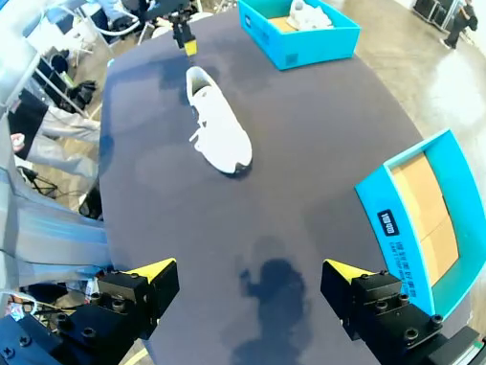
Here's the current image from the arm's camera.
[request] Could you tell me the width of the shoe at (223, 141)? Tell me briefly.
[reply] 9.1 centimeters
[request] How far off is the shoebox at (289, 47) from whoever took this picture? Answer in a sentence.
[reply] The camera is 45.7 centimeters from the shoebox at (289, 47).
